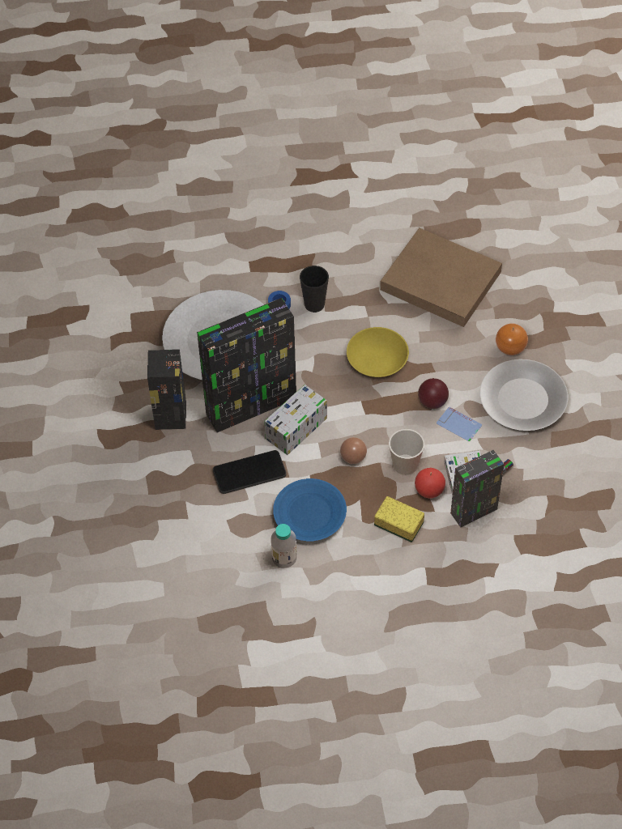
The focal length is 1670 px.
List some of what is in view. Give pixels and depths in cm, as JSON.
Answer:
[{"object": "cup", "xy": [314, 287], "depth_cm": 372.7}, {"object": "ball", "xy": [433, 393], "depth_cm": 360.5}]

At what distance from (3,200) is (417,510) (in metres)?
1.32

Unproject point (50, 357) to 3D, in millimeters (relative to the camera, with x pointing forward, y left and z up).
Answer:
(3749, 584, 128)

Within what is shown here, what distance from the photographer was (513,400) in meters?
3.66

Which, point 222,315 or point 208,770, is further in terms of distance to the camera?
point 222,315

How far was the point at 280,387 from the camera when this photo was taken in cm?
361.0

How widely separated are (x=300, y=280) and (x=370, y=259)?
0.779 ft

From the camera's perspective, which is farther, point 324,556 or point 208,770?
point 324,556

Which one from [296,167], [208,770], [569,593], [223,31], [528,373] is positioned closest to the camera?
[208,770]

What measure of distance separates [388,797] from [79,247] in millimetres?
1530

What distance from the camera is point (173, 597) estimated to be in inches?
133.72

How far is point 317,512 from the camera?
3.50 meters

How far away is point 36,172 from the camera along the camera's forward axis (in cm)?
407.4

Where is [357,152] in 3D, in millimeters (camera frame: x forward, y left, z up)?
(4098, -114, 642)

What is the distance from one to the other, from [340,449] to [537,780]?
2.689 feet

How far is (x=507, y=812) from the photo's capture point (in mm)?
3126

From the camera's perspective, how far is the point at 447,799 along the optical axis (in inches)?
123.71

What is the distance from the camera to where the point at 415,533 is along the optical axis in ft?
11.34
